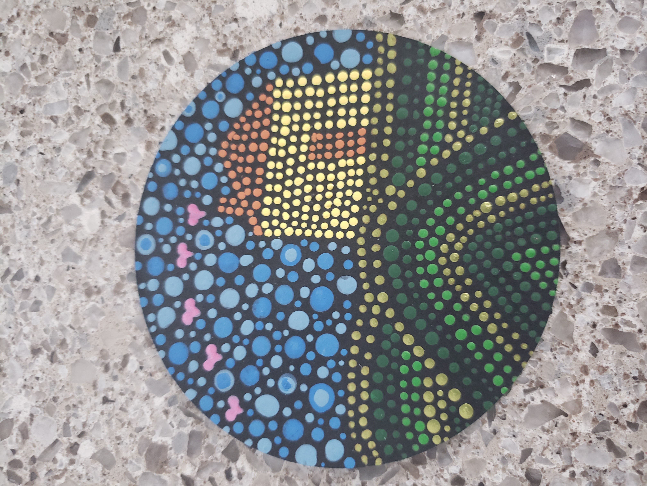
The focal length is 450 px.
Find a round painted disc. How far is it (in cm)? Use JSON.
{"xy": [346, 247], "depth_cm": 10.8}
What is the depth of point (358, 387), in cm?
10.7
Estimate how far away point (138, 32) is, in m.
0.119
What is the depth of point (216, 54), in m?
0.115
